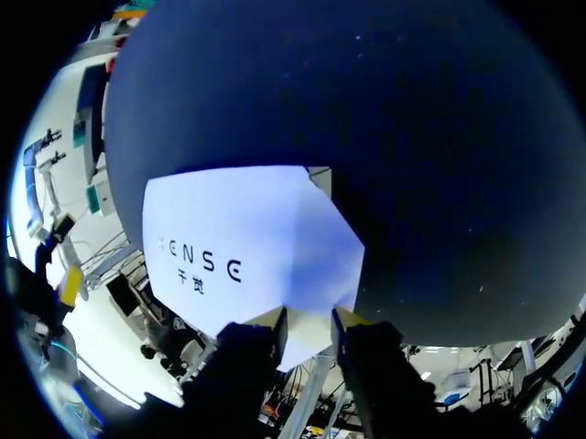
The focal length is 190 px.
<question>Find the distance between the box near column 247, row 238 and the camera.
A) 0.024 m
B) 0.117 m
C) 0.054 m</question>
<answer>B</answer>
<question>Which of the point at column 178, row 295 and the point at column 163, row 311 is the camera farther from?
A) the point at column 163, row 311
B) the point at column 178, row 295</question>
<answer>A</answer>
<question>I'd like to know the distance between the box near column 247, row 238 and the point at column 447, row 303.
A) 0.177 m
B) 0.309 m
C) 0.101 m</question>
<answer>A</answer>
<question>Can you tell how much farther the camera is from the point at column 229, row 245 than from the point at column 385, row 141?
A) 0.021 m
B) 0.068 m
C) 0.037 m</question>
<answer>A</answer>
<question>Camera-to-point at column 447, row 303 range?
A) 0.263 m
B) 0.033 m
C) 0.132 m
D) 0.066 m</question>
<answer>C</answer>
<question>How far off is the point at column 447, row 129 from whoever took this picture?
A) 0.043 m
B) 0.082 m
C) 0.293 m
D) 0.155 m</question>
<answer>B</answer>
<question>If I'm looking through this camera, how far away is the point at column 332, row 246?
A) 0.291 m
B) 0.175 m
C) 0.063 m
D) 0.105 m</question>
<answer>D</answer>
